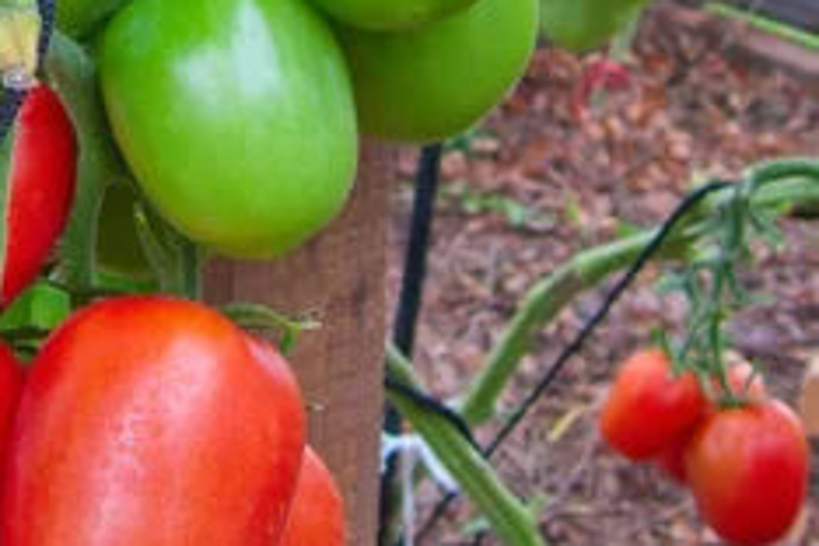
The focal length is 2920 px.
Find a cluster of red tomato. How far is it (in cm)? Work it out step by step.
Pixel: (712, 442)
Edge pixels: (621, 369), (799, 512)
Size in the image = sqrt((799 - 621)^2 + (512 - 369)^2) = 228 px
Real size: about 9.6 cm
Distance = focal length * real size / size in the image = 2920 * 9.6 / 228 = 122.9 cm
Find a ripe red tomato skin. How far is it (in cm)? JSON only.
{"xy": [148, 488], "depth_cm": 53.3}
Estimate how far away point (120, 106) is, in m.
0.56
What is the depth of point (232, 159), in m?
0.54
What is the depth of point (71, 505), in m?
0.53
